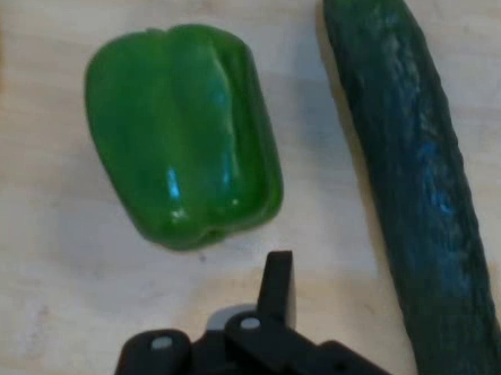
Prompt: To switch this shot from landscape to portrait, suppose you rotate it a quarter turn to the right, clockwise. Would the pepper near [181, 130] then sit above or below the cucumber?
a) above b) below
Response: a) above

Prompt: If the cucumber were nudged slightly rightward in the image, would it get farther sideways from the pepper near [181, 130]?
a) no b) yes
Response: b) yes

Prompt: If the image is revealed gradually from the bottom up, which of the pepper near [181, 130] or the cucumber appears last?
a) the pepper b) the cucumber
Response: b) the cucumber

